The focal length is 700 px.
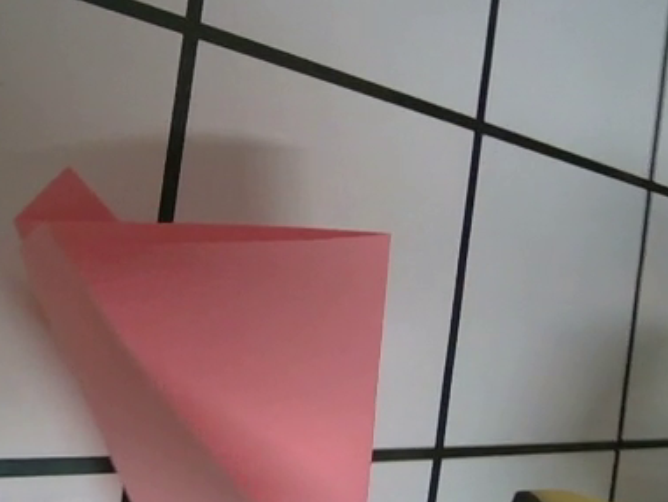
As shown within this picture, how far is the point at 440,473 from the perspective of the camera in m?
0.215

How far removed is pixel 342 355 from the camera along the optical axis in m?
0.151

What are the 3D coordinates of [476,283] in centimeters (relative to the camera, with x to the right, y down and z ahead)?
(4.3, 1.0, 22.1)

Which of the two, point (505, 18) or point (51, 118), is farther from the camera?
point (505, 18)

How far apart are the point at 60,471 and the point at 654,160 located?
24.4 centimetres

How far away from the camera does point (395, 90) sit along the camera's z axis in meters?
0.197

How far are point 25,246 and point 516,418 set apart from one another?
0.170 m

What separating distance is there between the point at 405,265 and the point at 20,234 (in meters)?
0.108

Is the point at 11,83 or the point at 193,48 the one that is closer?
the point at 11,83

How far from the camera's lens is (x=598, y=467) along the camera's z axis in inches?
10.59

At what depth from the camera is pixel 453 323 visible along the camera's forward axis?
0.707ft

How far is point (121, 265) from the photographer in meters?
0.122

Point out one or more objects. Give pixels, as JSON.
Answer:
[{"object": "paper plane", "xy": [248, 351]}]

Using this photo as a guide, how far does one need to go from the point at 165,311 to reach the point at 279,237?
1.08 inches

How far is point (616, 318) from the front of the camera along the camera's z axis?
272 mm

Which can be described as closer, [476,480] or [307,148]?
[307,148]

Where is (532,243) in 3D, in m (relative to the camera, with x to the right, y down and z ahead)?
(0.064, -0.002, 0.238)

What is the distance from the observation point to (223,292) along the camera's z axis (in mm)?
134
